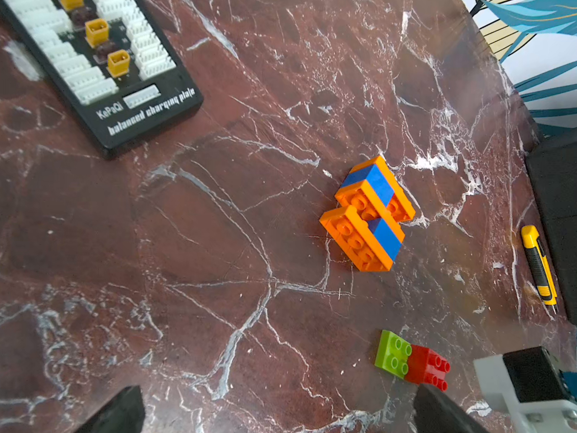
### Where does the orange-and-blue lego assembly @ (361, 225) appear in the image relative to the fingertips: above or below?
In the image, the orange-and-blue lego assembly @ (361, 225) is above the fingertips.

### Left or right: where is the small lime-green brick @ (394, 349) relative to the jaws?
Right, as far as I can tell.

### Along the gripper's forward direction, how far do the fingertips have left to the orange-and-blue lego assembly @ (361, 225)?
Roughly 5.5 inches.

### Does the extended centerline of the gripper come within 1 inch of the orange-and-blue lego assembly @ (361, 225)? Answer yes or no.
no

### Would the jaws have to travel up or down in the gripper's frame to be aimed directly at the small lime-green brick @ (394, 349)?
Shift down.

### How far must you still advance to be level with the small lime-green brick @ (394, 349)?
4.9 inches in the pointing direction.

